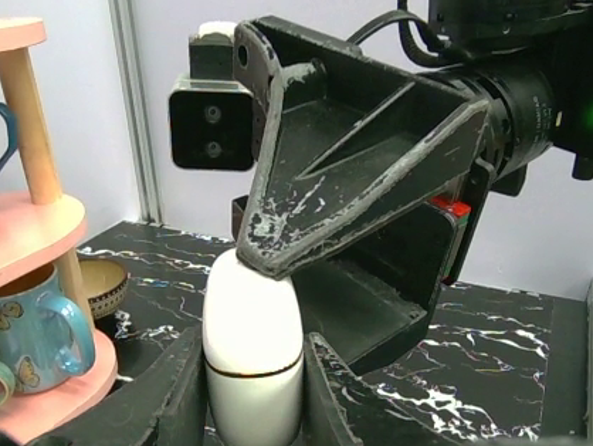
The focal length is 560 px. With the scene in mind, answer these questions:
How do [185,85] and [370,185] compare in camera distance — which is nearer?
[370,185]

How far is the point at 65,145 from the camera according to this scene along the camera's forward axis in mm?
845

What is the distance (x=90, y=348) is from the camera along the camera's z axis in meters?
0.497

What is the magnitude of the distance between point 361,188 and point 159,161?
34.76 inches

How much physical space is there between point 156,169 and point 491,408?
0.696 meters

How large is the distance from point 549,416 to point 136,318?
1.578ft

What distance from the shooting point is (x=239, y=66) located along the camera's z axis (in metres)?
0.221

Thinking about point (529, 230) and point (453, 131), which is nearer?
point (453, 131)

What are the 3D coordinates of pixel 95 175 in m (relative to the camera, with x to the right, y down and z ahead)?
(-0.334, -0.079, 0.910)

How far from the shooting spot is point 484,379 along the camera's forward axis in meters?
0.579

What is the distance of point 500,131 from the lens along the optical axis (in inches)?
8.84

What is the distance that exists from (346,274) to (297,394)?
8.7 cm

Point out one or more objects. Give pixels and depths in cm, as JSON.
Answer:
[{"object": "charging case", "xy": [253, 334], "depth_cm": 11.7}]

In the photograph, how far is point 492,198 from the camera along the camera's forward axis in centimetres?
79.0

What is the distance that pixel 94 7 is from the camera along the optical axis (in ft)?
2.810

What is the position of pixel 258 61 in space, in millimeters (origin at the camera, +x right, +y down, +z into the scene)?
(-13, -56, 199)

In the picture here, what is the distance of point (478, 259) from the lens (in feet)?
2.723

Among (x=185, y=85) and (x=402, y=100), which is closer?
(x=402, y=100)
